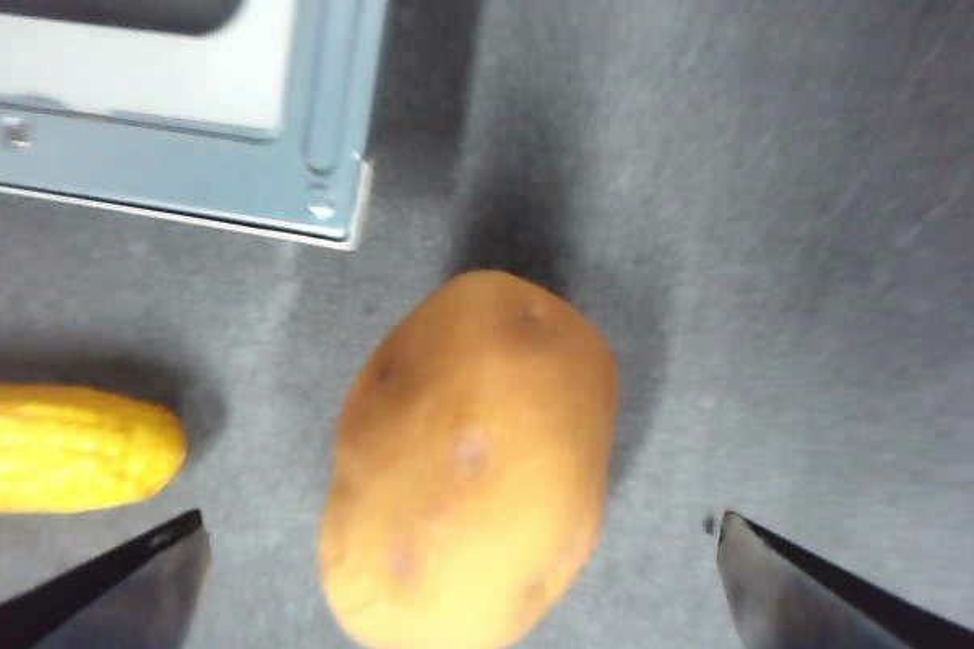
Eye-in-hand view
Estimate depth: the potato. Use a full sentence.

From where the picture was taken, the potato is about 15.5 cm away.

